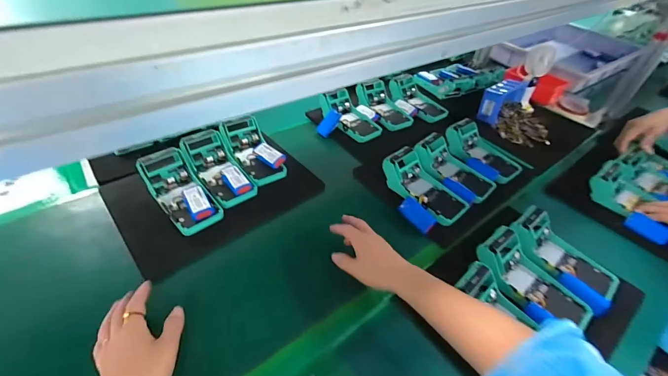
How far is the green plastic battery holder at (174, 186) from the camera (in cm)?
55.3
